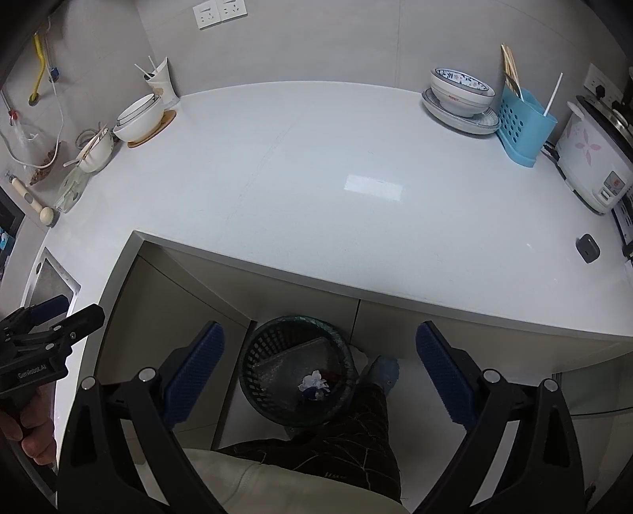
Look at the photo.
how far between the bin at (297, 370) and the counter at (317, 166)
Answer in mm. roughly 589 millimeters
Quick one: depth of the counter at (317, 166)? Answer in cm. 36.9 centimeters.
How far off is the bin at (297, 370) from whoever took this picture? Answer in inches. Roughly 27.2 inches.
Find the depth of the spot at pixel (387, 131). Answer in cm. Roughly 40.7 centimeters.
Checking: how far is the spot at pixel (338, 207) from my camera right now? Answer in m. 0.327 meters or so.
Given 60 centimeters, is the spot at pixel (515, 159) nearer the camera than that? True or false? True.
